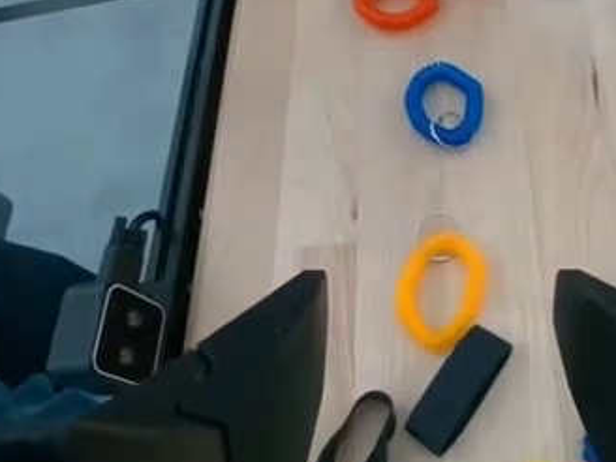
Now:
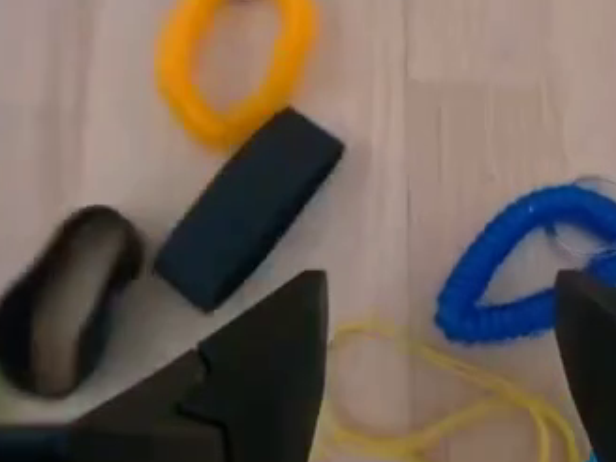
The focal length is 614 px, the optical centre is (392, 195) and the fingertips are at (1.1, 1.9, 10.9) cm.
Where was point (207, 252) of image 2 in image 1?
[438, 417]
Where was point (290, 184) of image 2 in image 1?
[482, 371]
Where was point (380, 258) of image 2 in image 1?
[542, 419]
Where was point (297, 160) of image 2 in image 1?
[486, 357]
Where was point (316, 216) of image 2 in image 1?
[499, 393]
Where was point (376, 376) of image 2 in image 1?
out of view
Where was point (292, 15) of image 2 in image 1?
[470, 267]
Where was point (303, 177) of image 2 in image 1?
[489, 367]
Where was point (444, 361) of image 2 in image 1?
out of view
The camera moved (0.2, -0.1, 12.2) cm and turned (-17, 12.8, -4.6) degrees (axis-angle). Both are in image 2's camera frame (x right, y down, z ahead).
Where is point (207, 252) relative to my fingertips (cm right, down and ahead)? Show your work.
In image 1: (438, 417)
Lens distortion: small
Without the rotation = (438, 417) rotated by (17, -12.8, 4.6) degrees = (291, 224)
Parallax in x = 291 - 207 = 84 px
Pixels from centre = 291 - 392 = -101 px
Depth = (focal length · move right - pixels from centre · move ahead) / parallax = (614 · 0.2 - (-101) · 12.2) / 84 = (122.8 - (-1232.2)) / 84 = 1355 / 84 = 16.1 cm
Right of the camera = (x - centre x) · depth / focal length = (207 - 392) · 16.1 / 614 = -4.9 cm
Down from the camera = (y - centre y) · depth / focal length = (252 - 195) · 16.1 / 614 = 1.5 cm
Offset = (right, down, depth) - fingertips = (-4.9, 1.5, 16.1) - (1.1, 1.9, 10.9) = (-6.0, -0.4, 5.2) cm
Is that point where the fingertips would close? no
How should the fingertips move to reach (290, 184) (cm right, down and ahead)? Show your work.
In image 1: (482, 371)
Lens distortion: small
Without the rotation = (482, 371) rotated by (17, -12.8, 4.6) degrees = (336, 184)
Parallax in x = 336 - 290 = 46 px
Pixels from centre = 336 - 392 = -56 px
Depth = (focal length · move right - pixels from centre · move ahead) / parallax = (614 · 0.2 - (-56) · 12.2) / 46 = (122.8 - (-683.2)) / 46 = 806 / 46 = 17.5 cm
Right of the camera = (x - centre x) · depth / focal length = (290 - 392) · 17.5 / 614 = -2.9 cm
Down from the camera = (y - centre y) · depth / focal length = (184 - 195) · 17.5 / 614 = -0.3 cm
Offset = (right, down, depth) - fingertips = (-2.9, -0.3, 17.5) - (1.1, 1.9, 10.9) = (-4.0, -2.2, 6.6) cm
Is that point where the fingertips would close? no
